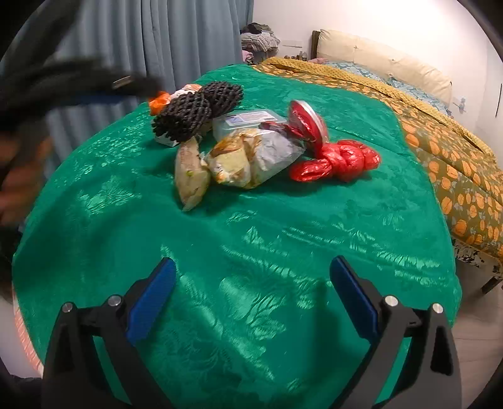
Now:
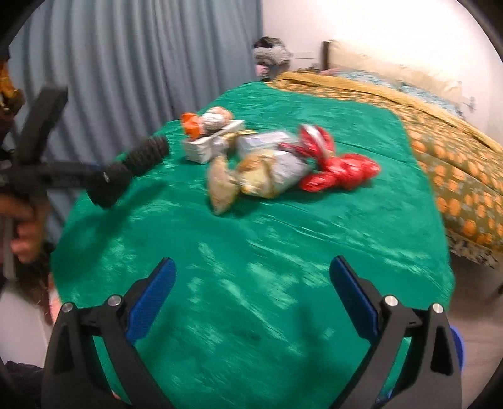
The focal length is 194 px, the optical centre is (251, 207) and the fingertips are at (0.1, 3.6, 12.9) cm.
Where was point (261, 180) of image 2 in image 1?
[240, 165]
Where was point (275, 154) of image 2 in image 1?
[260, 134]
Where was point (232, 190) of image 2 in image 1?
[203, 178]
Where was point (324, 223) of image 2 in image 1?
[319, 223]
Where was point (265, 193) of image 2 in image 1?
[245, 183]
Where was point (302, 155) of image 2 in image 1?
[294, 136]
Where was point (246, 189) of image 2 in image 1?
[220, 177]
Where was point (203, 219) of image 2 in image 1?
[168, 216]
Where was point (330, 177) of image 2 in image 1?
[325, 165]
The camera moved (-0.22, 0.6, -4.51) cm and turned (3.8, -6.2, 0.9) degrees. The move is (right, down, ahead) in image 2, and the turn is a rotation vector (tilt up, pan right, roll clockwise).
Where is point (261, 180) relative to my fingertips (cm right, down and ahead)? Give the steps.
Match in image 1: (240, 165)
Lens distortion: small
Without the rotation = (240, 165) rotated by (-3.8, 6.2, -0.9) degrees = (260, 178)
Shift in y = 178 - 180 = -2 px, too small to triangulate
Depth by eye: about 19.9 cm
Right of the camera = (x - centre x) * depth / focal length = (261 - 251) * 19.9 / 194 = 1.0 cm
Down from the camera = (y - centre y) * depth / focal length = (180 - 207) * 19.9 / 194 = -2.8 cm
From the fingertips = (right, down, depth) - fingertips = (1.0, -2.8, 19.9) - (0.1, 3.6, 12.9) = (0.9, -6.4, 7.0) cm
Is that point where the fingertips would close? no
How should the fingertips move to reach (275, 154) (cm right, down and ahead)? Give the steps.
Match in image 1: (260, 134)
Lens distortion: small
Without the rotation = (260, 134) rotated by (-3.8, 6.2, -0.9) degrees = (280, 147)
Shift in y = 147 - 154 = -7 px, too small to triangulate
Depth by eye: about 20.6 cm
Right of the camera: about 2.7 cm
Down from the camera: about -5.8 cm
From the fingertips = (right, down, depth) - fingertips = (2.7, -5.8, 20.6) - (0.1, 3.6, 12.9) = (2.6, -9.4, 7.7) cm
Is that point where the fingertips would close? no
